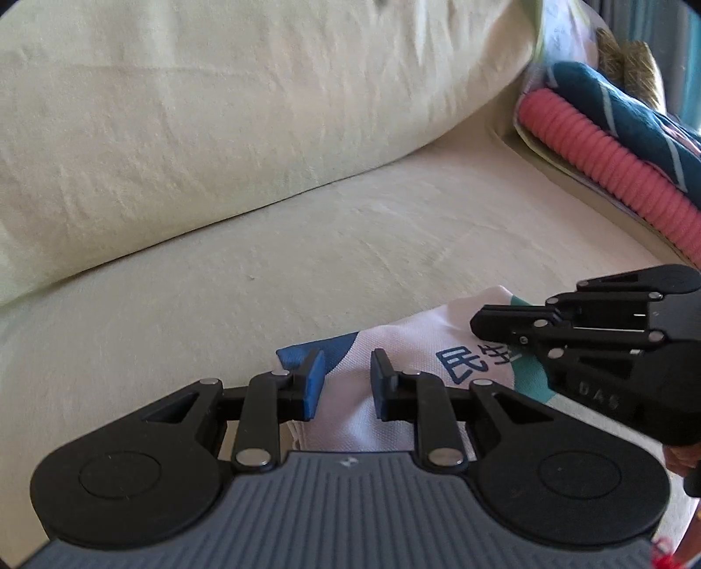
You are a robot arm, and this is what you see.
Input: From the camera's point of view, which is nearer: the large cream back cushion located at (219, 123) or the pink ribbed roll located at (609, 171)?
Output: large cream back cushion
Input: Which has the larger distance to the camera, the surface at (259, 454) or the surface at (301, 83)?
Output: surface at (301, 83)
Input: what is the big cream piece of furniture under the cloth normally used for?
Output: sitting or lounging on
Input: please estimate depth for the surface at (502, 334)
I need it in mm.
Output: 147
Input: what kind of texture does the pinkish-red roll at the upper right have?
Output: ribbed, with raised ridges
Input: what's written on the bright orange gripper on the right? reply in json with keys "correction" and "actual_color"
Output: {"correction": "the gripper on the right isn't orange", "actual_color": "black"}
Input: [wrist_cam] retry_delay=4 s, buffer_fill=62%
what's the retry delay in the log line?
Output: 4 s
